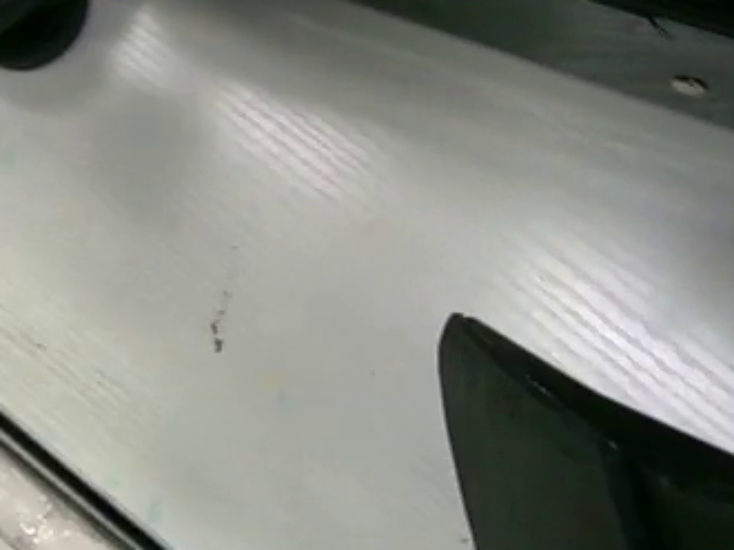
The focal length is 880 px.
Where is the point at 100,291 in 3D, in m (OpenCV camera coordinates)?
(-0.099, 0.006, 0.317)

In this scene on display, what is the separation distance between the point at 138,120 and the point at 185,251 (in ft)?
0.174

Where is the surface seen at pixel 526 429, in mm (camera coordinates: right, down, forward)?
(18, 17, 104)

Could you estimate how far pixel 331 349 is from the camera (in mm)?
318

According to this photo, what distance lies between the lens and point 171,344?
31.7 cm

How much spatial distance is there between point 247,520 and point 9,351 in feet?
0.352

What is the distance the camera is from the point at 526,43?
30.2cm

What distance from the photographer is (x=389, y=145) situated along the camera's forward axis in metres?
0.322

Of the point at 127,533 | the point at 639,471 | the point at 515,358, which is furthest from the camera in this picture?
the point at 127,533

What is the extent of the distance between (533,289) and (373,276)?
2.20 inches

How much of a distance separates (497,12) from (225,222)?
11.9 cm

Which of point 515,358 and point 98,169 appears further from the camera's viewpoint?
point 98,169

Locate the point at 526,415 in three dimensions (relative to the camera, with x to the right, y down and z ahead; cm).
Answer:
(1.8, 1.6, 10.6)

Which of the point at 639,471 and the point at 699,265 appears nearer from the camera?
the point at 639,471

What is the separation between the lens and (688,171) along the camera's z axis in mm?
324

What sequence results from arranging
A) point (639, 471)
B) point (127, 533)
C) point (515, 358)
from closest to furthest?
point (639, 471) < point (515, 358) < point (127, 533)

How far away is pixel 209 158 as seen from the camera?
12.61 inches

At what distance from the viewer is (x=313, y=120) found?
322 millimetres

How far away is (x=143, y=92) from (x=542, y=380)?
24.6cm

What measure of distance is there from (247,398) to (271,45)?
130mm

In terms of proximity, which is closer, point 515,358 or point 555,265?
point 515,358

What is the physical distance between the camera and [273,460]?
31.6 centimetres

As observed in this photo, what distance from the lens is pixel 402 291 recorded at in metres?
0.320
